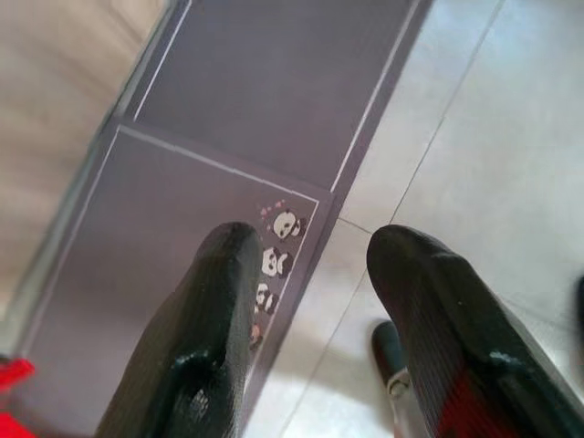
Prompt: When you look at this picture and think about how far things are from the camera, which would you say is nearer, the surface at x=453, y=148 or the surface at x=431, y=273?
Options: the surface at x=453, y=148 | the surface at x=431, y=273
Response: the surface at x=431, y=273

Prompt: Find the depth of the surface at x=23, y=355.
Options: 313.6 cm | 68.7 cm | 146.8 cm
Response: 68.7 cm

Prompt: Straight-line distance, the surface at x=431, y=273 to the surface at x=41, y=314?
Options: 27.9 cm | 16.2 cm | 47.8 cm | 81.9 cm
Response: 81.9 cm

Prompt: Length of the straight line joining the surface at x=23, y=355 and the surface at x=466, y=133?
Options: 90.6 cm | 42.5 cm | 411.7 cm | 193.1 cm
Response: 90.6 cm

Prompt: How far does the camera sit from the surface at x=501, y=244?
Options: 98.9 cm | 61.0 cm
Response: 61.0 cm

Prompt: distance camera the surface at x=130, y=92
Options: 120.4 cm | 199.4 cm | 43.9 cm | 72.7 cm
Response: 72.7 cm

